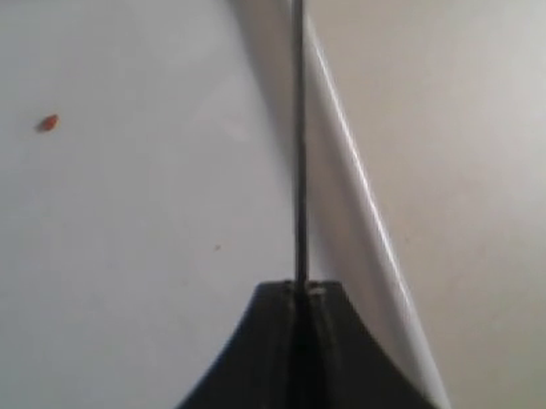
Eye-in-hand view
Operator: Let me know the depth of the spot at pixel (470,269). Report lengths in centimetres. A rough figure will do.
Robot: 21 cm
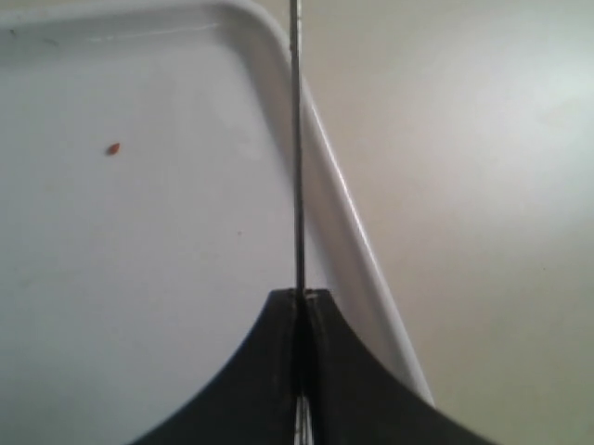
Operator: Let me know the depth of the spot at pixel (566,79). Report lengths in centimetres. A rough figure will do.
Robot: 27 cm
